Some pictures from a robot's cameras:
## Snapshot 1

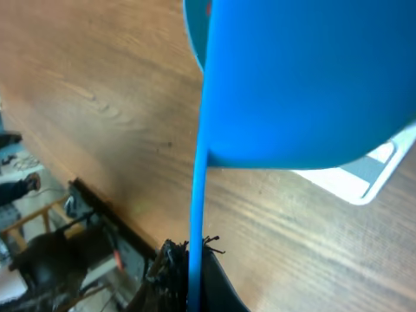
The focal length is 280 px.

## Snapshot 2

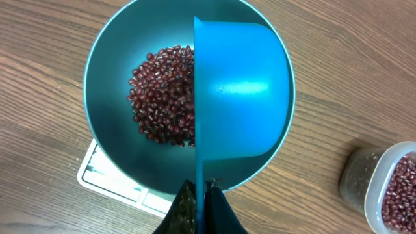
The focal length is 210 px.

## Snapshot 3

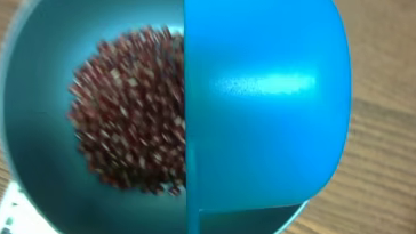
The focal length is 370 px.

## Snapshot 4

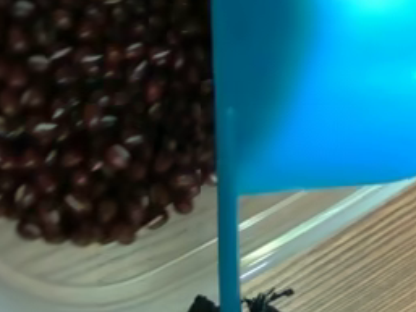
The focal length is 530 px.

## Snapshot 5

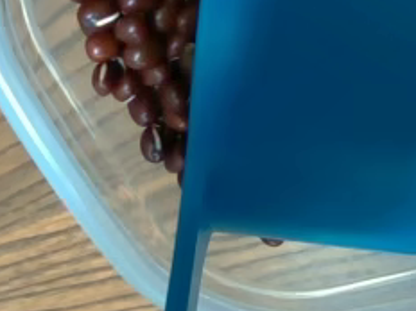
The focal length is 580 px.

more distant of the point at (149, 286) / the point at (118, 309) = The point at (118, 309).
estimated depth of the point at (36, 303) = 0.238m.
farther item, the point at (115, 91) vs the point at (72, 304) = The point at (72, 304).
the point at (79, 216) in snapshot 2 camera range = 0.251m.
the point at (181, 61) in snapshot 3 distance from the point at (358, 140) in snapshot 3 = 0.165m.
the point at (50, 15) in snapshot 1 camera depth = 0.475m.
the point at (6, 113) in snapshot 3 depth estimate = 0.172m.
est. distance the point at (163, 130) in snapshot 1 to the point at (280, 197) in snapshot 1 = 0.175m.
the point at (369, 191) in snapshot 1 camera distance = 0.227m.
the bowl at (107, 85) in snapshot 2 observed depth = 0.181m.
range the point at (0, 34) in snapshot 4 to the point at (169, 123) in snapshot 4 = 0.049m.
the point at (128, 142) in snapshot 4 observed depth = 0.144m.
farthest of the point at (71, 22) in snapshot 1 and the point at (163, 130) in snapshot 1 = The point at (71, 22) in snapshot 1.
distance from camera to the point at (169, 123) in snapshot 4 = 0.151m.
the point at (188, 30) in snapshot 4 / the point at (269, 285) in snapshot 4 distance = 0.126m.
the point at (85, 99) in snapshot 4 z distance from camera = 0.139m.
